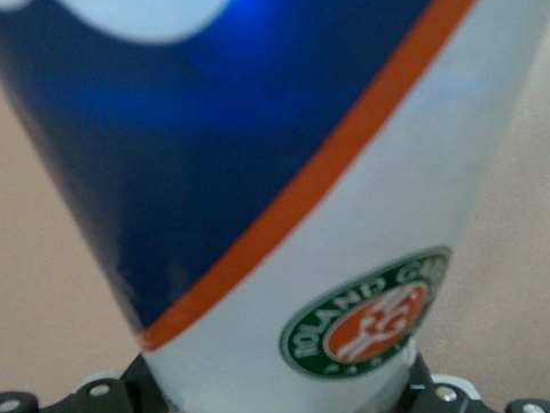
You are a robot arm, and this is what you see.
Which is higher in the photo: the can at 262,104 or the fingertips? The can at 262,104
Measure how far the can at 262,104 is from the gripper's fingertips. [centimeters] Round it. Approximately 13 cm
